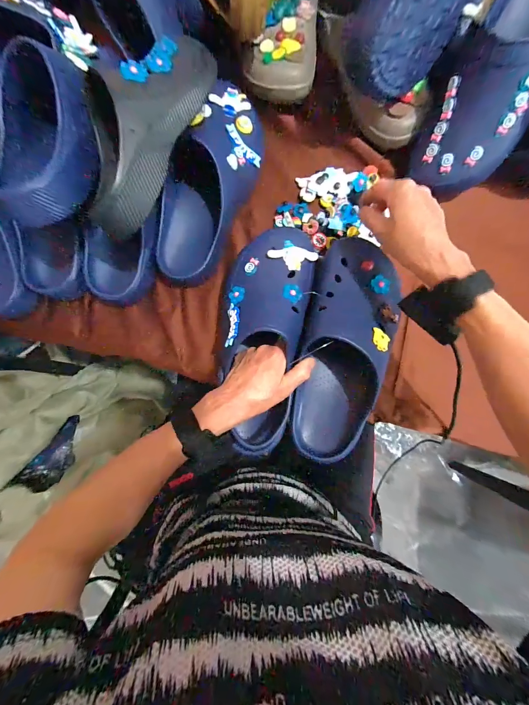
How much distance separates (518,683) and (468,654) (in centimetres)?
2.3

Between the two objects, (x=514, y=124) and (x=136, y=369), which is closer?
(x=514, y=124)

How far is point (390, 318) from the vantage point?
360 millimetres

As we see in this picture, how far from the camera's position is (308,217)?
1.458ft

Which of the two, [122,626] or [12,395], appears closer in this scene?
[122,626]

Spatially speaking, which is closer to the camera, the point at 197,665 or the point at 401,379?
the point at 197,665

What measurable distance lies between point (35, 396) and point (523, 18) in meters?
1.318

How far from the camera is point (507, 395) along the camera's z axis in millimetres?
246

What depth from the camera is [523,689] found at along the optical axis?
15.4cm

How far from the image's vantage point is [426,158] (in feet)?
1.315

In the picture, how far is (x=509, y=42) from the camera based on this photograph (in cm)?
34.0

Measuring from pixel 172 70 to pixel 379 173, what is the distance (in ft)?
1.049

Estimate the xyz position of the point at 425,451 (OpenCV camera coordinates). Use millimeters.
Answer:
(482, 297, 850)

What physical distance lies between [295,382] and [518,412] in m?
0.206

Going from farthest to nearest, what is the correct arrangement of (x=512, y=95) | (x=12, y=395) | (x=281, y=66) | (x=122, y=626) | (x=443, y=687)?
(x=12, y=395) → (x=281, y=66) → (x=512, y=95) → (x=122, y=626) → (x=443, y=687)

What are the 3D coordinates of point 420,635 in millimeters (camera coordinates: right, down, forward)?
(97, 176, 176)

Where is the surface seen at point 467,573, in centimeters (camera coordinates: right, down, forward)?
(65.1, 70.8, 90.9)

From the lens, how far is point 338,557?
0.766 ft

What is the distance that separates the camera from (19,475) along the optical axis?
2.910 ft

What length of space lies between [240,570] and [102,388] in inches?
32.77

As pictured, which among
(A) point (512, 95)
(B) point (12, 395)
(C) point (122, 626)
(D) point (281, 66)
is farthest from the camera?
(B) point (12, 395)

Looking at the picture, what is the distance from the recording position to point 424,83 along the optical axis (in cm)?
40.3

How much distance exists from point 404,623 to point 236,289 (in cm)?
35.1
